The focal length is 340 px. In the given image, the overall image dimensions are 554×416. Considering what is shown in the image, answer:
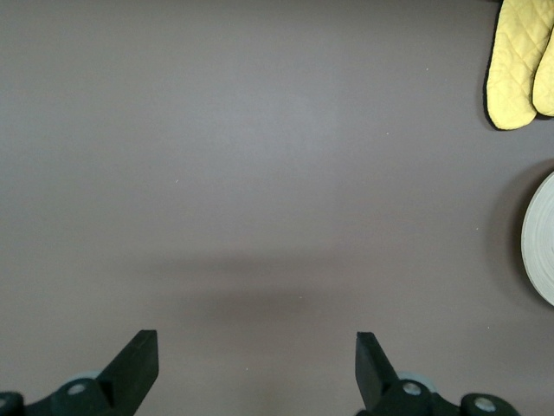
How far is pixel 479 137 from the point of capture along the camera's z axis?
592 mm

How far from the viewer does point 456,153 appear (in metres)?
0.593

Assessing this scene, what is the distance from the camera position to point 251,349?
1.983 feet

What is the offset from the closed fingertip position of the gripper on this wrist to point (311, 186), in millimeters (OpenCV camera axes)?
(65, -106, 419)

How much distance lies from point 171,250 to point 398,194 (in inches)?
16.12

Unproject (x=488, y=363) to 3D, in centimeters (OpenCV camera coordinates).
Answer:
(39.9, 29.0, 63.5)

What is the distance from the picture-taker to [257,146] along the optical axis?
57.1 centimetres

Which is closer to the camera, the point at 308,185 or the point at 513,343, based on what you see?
the point at 308,185

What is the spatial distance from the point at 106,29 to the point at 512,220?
77.7 centimetres

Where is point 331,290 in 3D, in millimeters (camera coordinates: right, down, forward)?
(94, 142, 602)

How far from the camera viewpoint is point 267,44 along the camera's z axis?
556 mm

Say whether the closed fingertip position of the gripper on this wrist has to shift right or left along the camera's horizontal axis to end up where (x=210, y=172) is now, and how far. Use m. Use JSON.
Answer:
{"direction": "left", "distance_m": 0.107}

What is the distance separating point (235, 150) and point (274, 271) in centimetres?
22.1

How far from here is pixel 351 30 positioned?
56.1 centimetres

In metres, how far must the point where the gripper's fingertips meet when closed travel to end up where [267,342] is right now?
0.474

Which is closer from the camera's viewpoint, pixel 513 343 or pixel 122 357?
pixel 122 357

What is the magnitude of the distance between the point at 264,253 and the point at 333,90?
304 millimetres

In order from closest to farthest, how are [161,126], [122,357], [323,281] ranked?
[122,357]
[161,126]
[323,281]

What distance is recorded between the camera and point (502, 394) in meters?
0.642

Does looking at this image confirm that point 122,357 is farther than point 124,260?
No

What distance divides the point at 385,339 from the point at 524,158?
0.414m

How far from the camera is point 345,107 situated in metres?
0.573

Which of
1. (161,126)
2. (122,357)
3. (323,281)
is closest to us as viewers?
(122,357)

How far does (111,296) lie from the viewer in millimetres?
582

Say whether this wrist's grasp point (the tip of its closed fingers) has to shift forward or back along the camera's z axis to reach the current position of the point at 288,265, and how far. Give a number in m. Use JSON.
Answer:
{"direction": "forward", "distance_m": 0.429}

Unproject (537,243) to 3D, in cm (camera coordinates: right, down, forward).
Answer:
(45.8, 5.7, 58.9)

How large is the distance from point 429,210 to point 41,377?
75.2 centimetres
